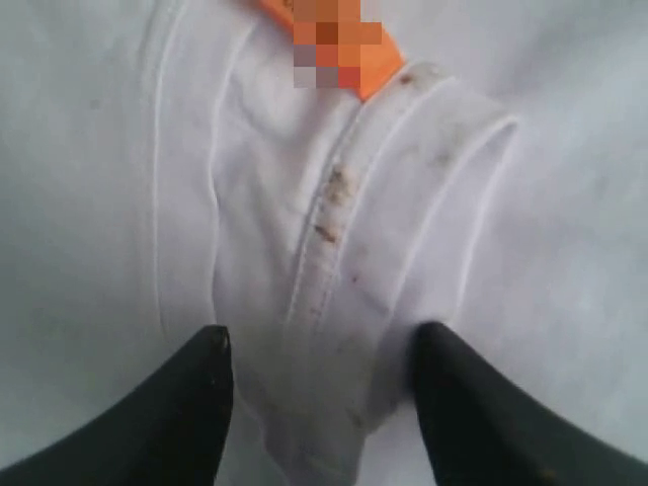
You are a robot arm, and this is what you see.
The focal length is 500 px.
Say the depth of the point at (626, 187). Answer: 4.5 in
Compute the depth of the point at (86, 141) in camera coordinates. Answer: 6.7 in
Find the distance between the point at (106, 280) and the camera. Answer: 6.6 in
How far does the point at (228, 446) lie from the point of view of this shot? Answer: 5.2 in
